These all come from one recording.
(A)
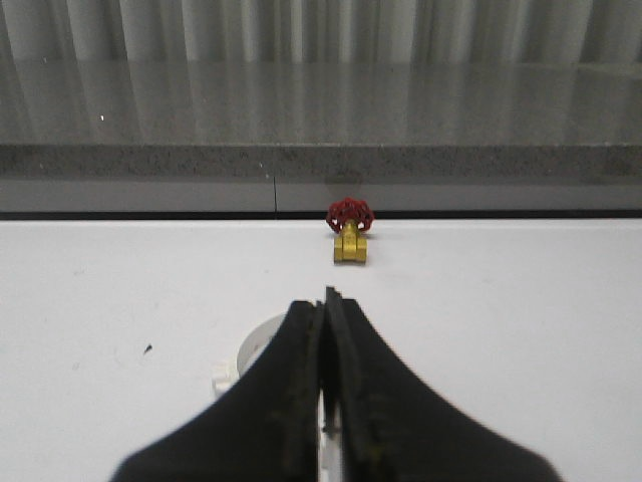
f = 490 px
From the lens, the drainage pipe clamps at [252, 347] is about 382 mm away.
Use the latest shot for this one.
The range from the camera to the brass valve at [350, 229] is 517 mm.
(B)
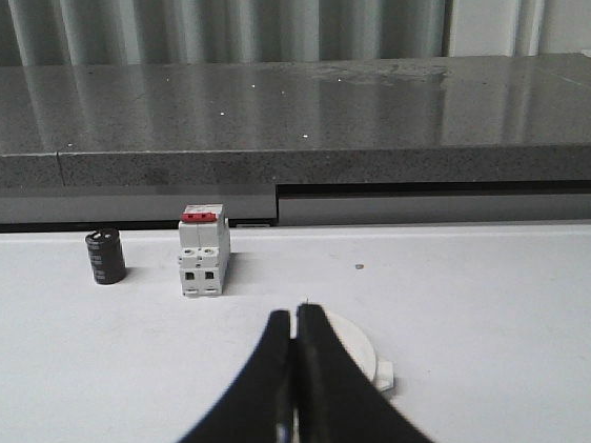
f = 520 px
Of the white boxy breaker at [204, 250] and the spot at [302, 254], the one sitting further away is the spot at [302, 254].
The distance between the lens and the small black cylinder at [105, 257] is 487 mm.
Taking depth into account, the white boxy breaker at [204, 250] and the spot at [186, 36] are 696 mm apart.
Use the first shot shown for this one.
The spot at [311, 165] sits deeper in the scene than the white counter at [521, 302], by 115 mm.
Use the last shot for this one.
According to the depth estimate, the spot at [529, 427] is 335 mm from the camera.
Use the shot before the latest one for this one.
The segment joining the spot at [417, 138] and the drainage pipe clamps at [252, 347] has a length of 307 mm.
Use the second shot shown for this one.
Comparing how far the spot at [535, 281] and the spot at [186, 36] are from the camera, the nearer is the spot at [535, 281].
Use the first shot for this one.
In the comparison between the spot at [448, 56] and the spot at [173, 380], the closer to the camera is the spot at [173, 380].
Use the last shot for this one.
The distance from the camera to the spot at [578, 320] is 434 mm.
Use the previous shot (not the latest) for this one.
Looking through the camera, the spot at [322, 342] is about 113 mm away.
